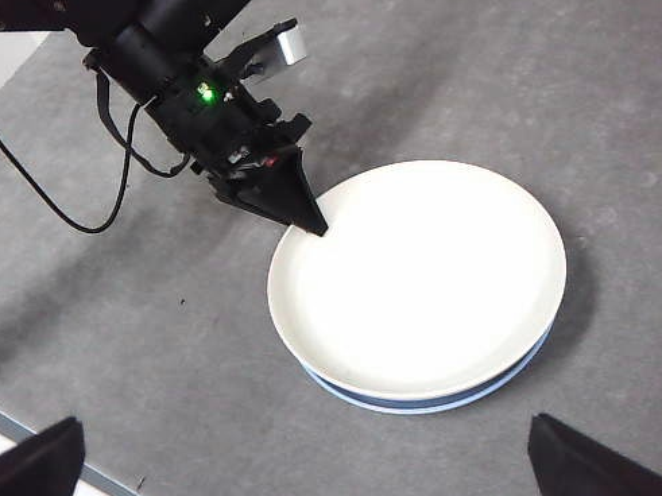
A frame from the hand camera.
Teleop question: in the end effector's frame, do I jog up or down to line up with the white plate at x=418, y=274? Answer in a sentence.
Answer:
The gripper should go down.
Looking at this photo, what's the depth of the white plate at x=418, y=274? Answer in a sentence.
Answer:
I'd estimate 453 millimeters.
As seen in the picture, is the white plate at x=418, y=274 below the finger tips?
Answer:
No.
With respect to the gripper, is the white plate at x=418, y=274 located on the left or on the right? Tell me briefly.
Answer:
Hmm, right.
